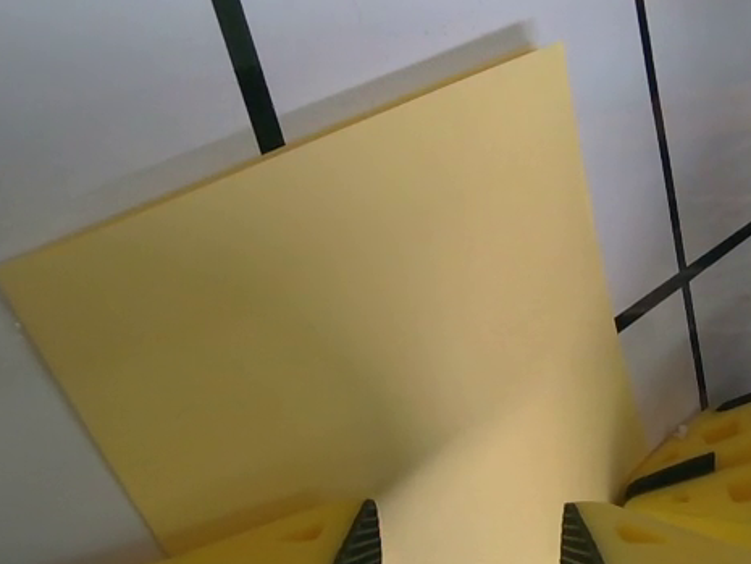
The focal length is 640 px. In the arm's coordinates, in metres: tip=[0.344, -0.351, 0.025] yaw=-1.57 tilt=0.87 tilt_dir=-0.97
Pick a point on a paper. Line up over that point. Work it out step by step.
Paper: pixel (275, 338)
Going straight down, the gripper lands at: (406, 506)
Error right in the picture ≈ -0.023 m
Error up in the picture ≈ 0.029 m
Picture right, in the arm's axes = (cos(yaw), sin(yaw)) = (cos(-1.57), sin(-1.57)) = (0.001, -1.000)
Picture up, in the arm's axes = (-sin(yaw), cos(yaw)) = (1.000, 0.001)
Move = error right × picture right + error up × picture up = -0.023 × (0.001, -1.000) + 0.029 × (1.000, 0.001) = (0.029, 0.023) m
New position = tip + move = (0.344, -0.351) + (0.029, 0.023) = (0.373, -0.328) m
Distance to move = √(0.029² + 0.023²) = 0.037 m
Lined up before the move (within 0.02 m)? 0.037 ≥ 0.02, so no
